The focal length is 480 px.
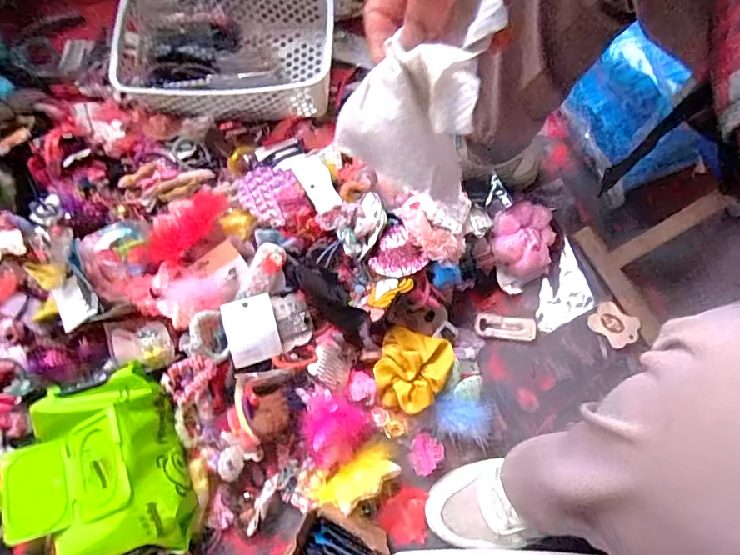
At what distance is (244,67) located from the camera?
703 mm

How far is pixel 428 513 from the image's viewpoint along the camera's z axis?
545 mm

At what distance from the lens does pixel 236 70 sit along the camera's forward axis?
27.54 inches

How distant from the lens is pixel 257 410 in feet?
1.793

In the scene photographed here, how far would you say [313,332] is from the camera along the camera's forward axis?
60.4cm

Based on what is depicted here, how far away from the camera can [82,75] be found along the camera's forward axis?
0.758 meters

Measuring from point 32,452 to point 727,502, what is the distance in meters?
0.580

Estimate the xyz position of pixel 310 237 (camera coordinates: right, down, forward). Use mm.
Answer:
(-74, -50, 604)

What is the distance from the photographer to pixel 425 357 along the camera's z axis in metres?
0.569

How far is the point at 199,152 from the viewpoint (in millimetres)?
693

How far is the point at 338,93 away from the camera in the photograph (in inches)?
28.62

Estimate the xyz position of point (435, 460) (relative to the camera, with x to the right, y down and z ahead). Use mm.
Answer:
(76, 212, 562)

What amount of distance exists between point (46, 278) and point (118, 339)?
12.1cm

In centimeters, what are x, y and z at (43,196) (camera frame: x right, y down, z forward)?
(-45.6, -11.3, 67.6)

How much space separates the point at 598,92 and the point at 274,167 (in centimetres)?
44.5

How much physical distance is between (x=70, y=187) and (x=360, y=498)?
0.571m

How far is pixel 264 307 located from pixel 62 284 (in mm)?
238

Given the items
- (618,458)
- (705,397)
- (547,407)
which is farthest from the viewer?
(547,407)

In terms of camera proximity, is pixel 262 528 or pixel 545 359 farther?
pixel 545 359

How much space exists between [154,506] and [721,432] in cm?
48.0

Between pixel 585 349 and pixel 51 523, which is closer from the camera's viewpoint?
pixel 51 523

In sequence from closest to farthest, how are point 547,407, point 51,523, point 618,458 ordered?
point 618,458 → point 51,523 → point 547,407
